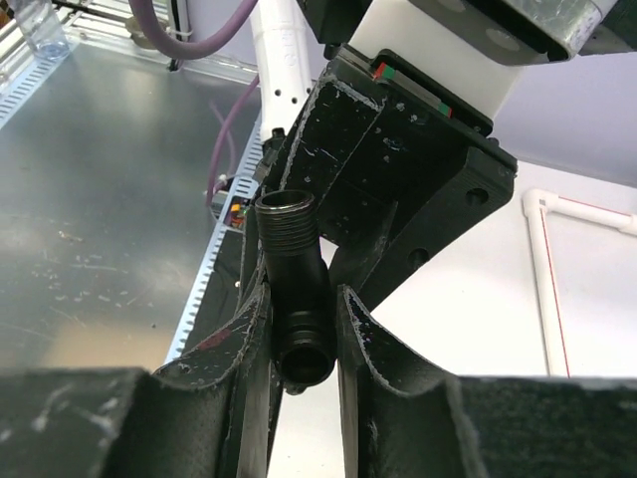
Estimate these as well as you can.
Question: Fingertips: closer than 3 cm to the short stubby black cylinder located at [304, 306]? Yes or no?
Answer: Yes.

